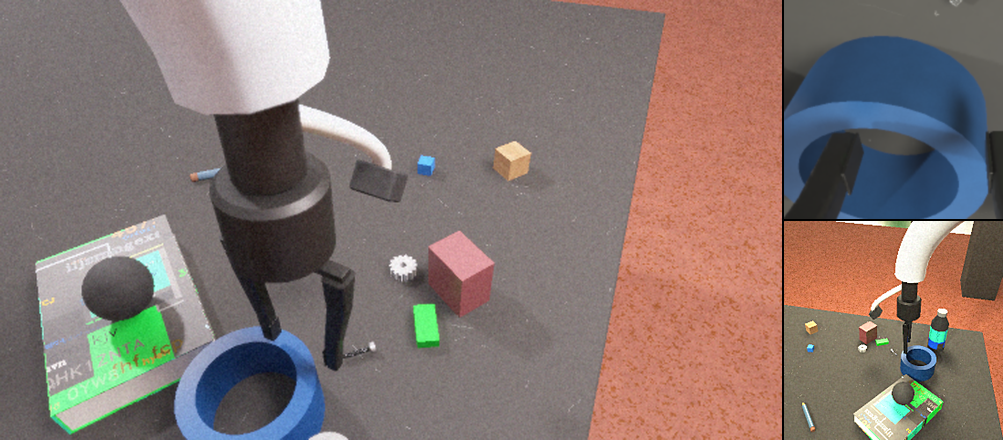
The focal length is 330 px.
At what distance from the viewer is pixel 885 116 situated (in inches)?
5.27

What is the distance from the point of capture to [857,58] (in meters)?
0.15

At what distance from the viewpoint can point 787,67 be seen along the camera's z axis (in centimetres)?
19.0

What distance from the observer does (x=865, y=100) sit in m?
0.13

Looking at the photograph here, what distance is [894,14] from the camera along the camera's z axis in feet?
0.51
